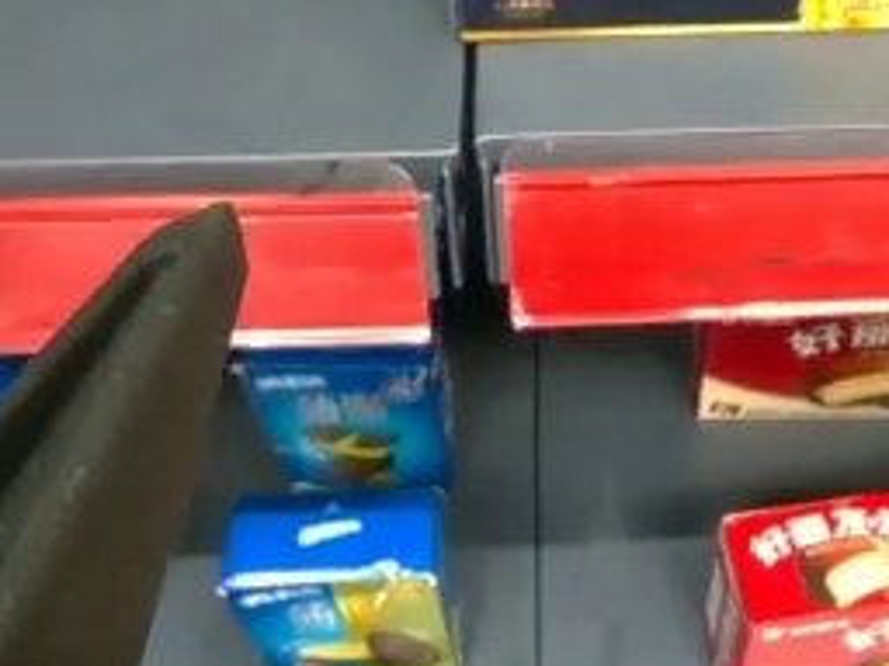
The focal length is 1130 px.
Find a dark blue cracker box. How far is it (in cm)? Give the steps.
Pixel: (328, 587)
Endpoints: (223, 594), (442, 583)
Size in the image = sqrt((442 - 223)**2 + (594 - 583)**2) = 219 px
True size ~ 9.1 cm
Depth = focal length * true size / size in the image = 1130 * 9.1 / 219 = 47.0 cm
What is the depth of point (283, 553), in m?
0.471
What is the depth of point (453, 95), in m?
0.260
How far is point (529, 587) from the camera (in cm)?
58.3
